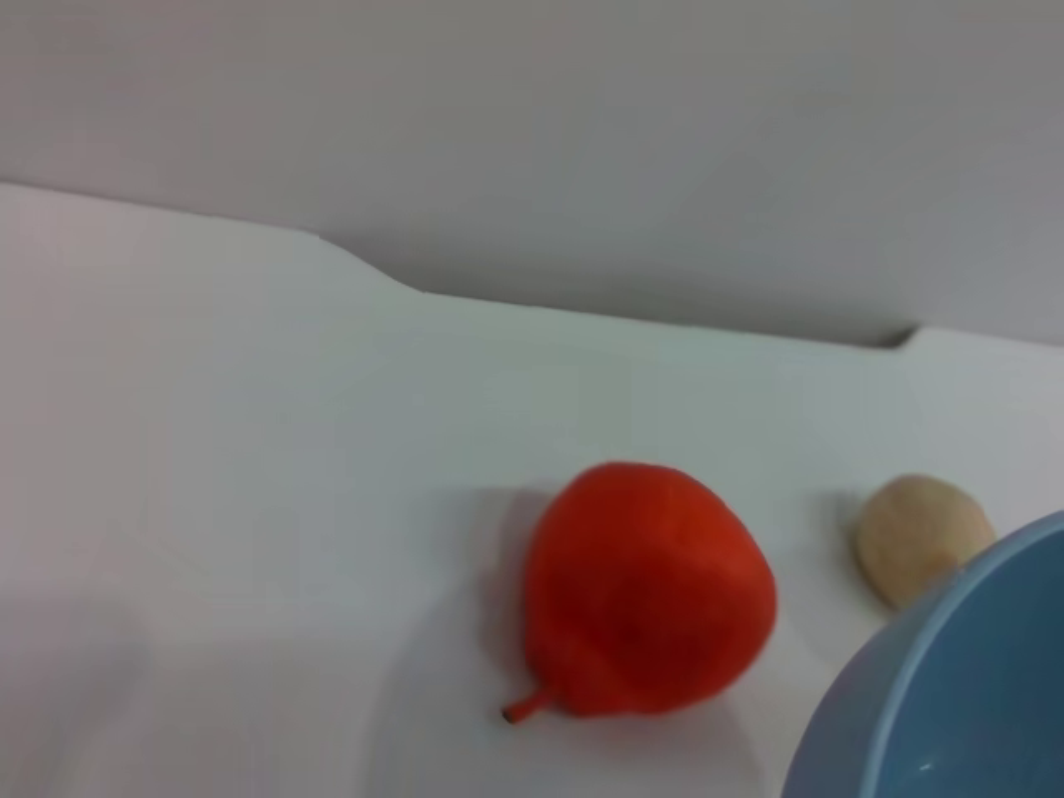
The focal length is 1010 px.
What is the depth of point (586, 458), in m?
0.40
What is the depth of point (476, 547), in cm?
34.8
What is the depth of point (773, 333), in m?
0.57
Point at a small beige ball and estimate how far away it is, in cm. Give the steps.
Position in the image: (921, 527)
Edges: (863, 570), (966, 494)
Size in pixels = sqrt((966 - 863)^2 + (570 - 494)^2) = 128 px
Physical size: about 5.4 cm
Distance from the camera = focal length * physical size / size in pixels = 1010 * 5.4 / 128 = 42.6 cm
